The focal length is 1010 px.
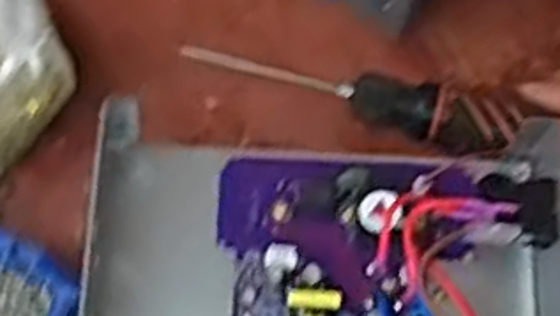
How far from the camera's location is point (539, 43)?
28.54 inches

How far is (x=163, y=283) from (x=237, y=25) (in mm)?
261

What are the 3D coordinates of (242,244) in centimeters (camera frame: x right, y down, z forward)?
(-2.0, 4.6, 53.0)

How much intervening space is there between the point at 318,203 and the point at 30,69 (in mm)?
197

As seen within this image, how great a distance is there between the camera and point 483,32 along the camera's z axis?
729 millimetres

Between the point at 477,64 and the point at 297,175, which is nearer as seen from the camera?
the point at 297,175

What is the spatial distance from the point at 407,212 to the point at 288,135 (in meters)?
0.203

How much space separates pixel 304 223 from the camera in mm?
532

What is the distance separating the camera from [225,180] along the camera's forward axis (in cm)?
54.8

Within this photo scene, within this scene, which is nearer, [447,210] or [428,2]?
[447,210]

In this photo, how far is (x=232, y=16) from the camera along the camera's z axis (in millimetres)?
734

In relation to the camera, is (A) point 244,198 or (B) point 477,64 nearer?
(A) point 244,198

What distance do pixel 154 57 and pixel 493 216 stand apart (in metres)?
0.308

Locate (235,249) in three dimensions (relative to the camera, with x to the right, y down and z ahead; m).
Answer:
(-0.023, 0.048, 0.530)

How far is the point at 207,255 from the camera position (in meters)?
0.535

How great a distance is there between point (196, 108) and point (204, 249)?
19.1 cm

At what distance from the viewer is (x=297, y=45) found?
2.387 feet

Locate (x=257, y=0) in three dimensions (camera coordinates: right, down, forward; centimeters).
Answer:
(-1.7, -11.4, 73.7)

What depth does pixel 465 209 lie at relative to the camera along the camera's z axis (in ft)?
1.647

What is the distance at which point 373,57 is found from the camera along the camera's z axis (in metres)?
0.719
